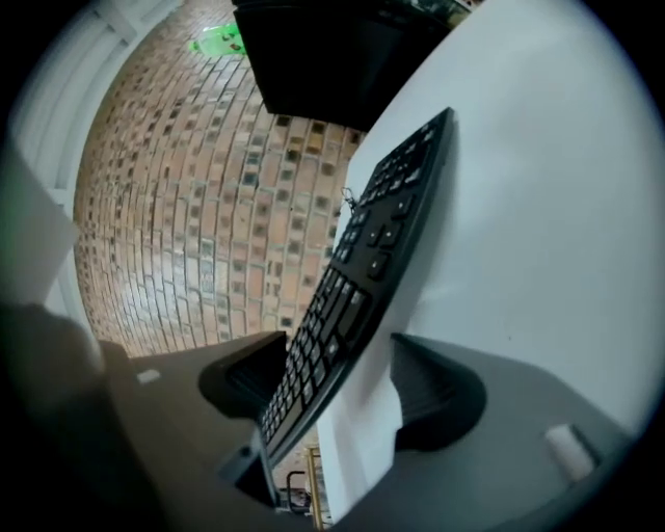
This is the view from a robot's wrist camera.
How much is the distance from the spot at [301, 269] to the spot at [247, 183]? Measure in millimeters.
I get 326 millimeters.
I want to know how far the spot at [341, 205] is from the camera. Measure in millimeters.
Estimated at 486 millimeters.
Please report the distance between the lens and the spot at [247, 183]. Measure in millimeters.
It's about 424 millimeters away.
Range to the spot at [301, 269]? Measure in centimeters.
Estimated at 50.7 centimeters.
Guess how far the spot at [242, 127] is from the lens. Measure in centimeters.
Roughly 37.8 centimeters from the viewpoint.
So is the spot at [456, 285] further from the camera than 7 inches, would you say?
no
